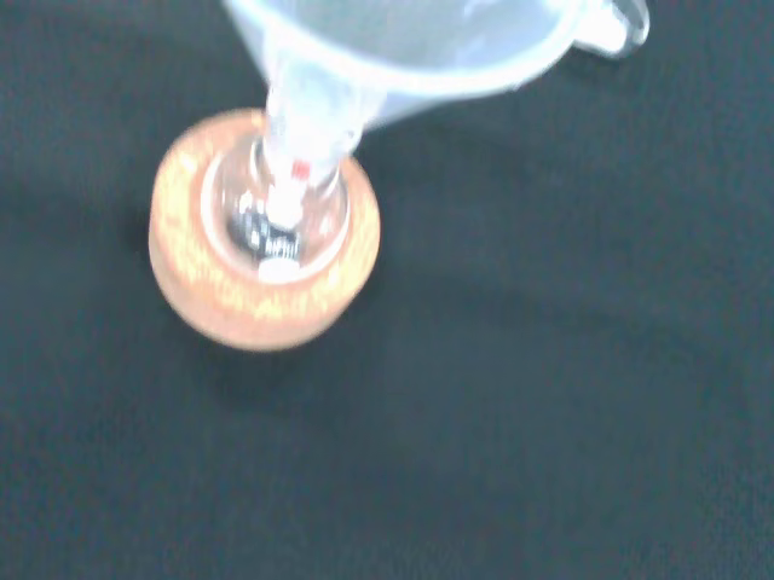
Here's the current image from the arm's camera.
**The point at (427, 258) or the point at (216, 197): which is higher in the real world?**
point at (216, 197)

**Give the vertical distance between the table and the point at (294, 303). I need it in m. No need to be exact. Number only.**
0.03

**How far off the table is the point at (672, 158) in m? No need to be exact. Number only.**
0.00

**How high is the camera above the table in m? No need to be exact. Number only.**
0.26

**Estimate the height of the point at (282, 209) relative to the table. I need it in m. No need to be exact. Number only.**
0.05

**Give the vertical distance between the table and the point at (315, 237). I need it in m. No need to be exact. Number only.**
0.04

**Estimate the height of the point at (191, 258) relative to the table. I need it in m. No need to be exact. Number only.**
0.03

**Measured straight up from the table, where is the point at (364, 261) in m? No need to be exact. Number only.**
0.03

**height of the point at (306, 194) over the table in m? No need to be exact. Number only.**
0.06

